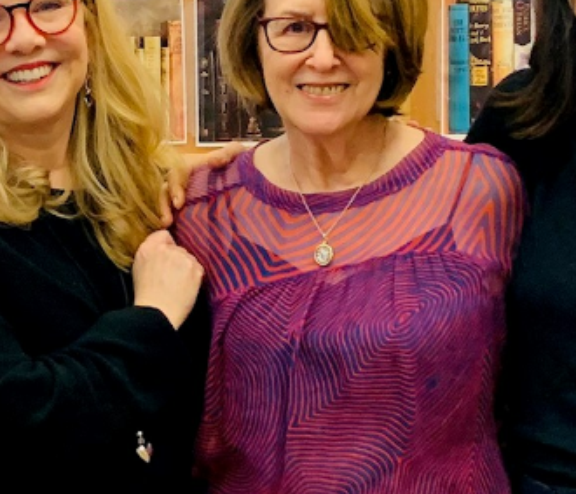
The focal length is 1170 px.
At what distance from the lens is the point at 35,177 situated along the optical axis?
168cm

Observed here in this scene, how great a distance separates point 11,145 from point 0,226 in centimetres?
18

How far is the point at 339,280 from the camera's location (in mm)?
1641

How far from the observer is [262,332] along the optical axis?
1647 mm

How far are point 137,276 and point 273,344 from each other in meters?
0.23

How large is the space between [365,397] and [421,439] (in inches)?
3.7

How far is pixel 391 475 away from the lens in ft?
5.25

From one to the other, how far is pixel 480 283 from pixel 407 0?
1.38ft

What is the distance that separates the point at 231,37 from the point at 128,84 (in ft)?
0.63

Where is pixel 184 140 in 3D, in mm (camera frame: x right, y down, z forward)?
(-254, -260, 2849)

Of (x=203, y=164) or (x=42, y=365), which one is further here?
(x=203, y=164)

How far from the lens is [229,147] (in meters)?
1.92

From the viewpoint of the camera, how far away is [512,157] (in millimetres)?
1817

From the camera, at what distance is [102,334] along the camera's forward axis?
1580 millimetres

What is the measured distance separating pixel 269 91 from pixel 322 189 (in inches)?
6.5

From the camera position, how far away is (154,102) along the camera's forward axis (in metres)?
1.90

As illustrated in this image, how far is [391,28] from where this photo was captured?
5.57 ft

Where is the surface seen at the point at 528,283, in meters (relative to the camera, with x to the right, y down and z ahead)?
(0.33, 0.05, 1.68)

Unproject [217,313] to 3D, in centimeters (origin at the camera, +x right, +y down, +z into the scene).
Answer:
(-10, 10, 171)

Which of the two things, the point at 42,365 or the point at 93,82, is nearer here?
the point at 42,365
